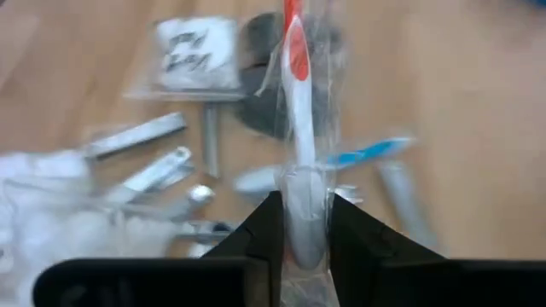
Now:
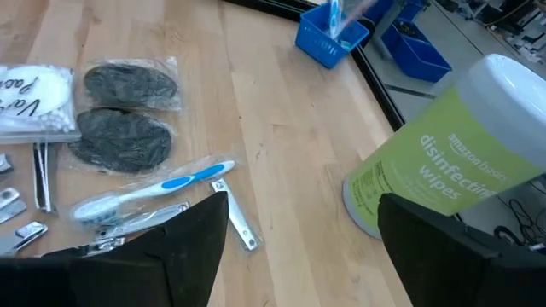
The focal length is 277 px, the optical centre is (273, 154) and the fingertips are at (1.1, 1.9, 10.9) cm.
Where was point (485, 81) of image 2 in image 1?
out of view
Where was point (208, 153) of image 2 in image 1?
[378, 126]
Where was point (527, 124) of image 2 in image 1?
out of view
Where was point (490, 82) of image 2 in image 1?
out of view
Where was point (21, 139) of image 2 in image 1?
[192, 96]
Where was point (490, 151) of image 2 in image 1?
out of view
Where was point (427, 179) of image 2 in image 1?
out of view
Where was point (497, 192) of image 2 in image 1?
out of view
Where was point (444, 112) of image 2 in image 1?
out of view
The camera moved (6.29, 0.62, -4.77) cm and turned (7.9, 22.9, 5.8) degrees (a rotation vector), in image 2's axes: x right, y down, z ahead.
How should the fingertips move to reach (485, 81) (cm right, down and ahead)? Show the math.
Same point in image 1: out of view, so can't triangulate
Depth ≈ 21.4 cm
Right of the camera ≈ 16.6 cm
Down from the camera ≈ -5.8 cm
From the fingertips = (right, down, depth) − fingertips = (16.6, -5.8, 21.4) − (1.1, 1.9, 10.9) = (15.5, -7.7, 10.5) cm
Between the fingers? no
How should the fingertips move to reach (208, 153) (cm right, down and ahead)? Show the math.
Same point in image 1: (378, 126)
Lens distortion: small
Corrected for the turn = (378, 126) rotated by (-7.9, -22.9, -5.8) degrees = (261, 161)
Disparity in x = 261 − 208 = 53 px
Pixels from centre = 261 − 273 = -12 px
Depth = (focal length × move right − pixels from centre × move ahead) / disparity = (277 × 6.29 − (-12) × (-4.77)) / 53 = (1742.33 − 57.24) / 53 = 1685.09 / 53 = 31.8 cm
Right of the camera = (x − centre x) × depth / focal length = (208 − 273) × 31.8 / 277 = -7.5 cm
Down from the camera = (y − centre y) × depth / focal length = (153 − 154) × 31.8 / 277 = -0.1 cm
From the fingertips = (right, down, depth) − fingertips = (-7.5, -0.1, 31.8) − (1.1, 1.9, 10.9) = (-8.6, -2.0, 20.9) cm
Between the fingers? no
